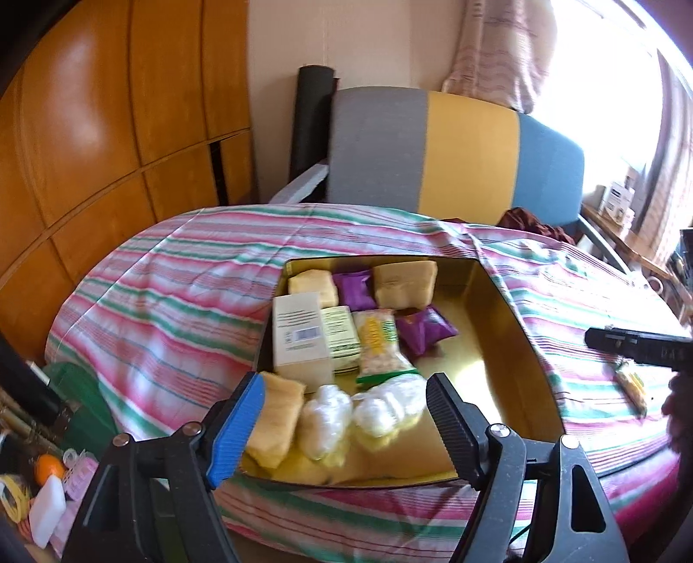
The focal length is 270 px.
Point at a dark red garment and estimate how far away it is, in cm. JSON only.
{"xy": [518, 219], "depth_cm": 65.3}
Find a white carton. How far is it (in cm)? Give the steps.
Pixel: (302, 352)
Endpoints: (274, 347), (326, 339)
Size in pixels = √((326 - 274)² + (347 - 339)²) = 53 px
Physical size ≈ 4.8 cm
Depth = focal length · physical size / size in pixels = 270 · 4.8 / 53 = 24.5 cm
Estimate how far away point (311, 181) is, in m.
0.832
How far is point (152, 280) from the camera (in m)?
0.396
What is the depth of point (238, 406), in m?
0.087
